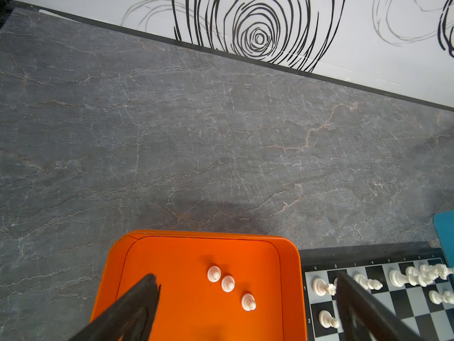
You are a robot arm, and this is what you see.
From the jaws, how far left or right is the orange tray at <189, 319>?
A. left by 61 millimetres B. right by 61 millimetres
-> A. left by 61 millimetres
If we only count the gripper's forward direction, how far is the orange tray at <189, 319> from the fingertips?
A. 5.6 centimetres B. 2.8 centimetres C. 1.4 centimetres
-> A. 5.6 centimetres
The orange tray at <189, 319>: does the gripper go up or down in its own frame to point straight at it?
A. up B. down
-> B. down
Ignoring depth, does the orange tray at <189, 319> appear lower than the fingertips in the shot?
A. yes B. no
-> A. yes
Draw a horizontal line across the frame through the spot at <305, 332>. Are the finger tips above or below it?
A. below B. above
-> B. above
